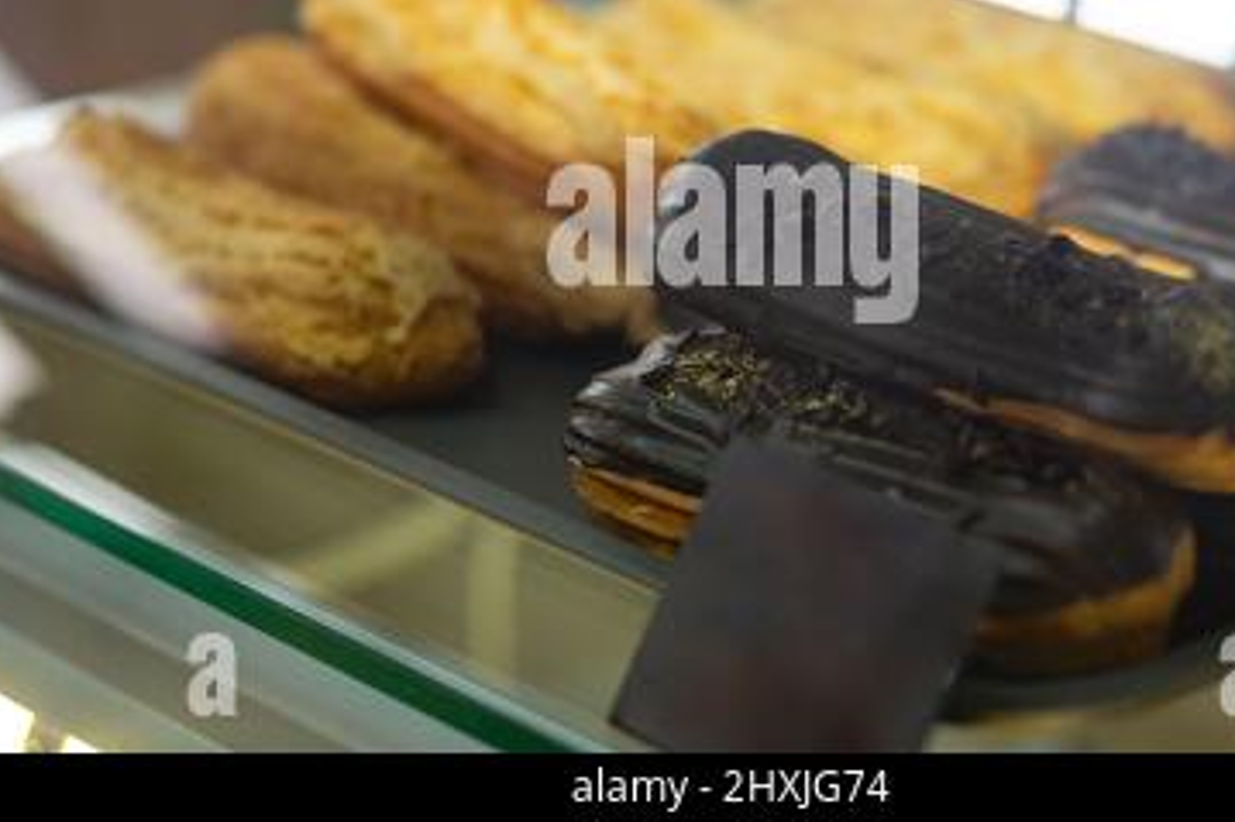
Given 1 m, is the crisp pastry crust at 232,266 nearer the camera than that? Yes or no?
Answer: Yes.
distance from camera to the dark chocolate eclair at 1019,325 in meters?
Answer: 0.564 m.
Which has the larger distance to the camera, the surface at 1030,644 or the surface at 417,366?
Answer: The surface at 417,366.
